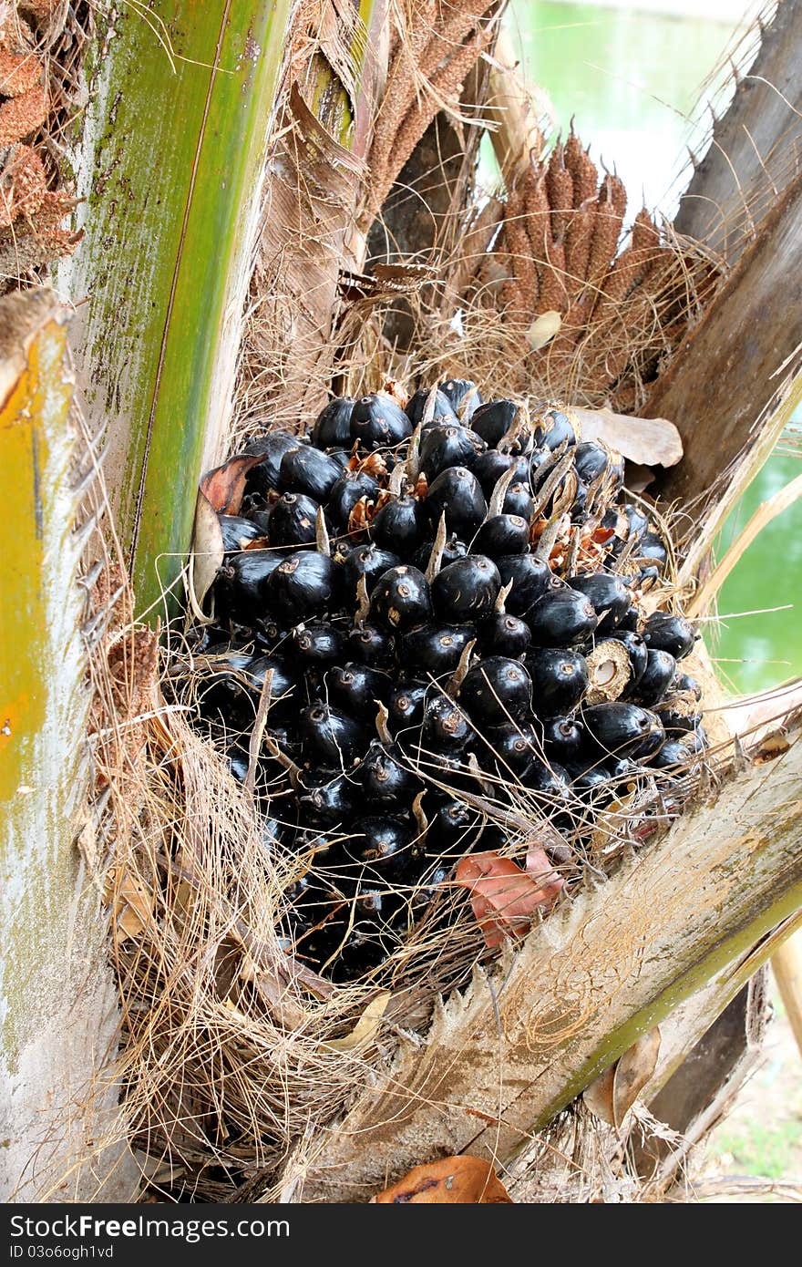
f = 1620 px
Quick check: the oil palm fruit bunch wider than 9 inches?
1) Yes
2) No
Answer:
1)
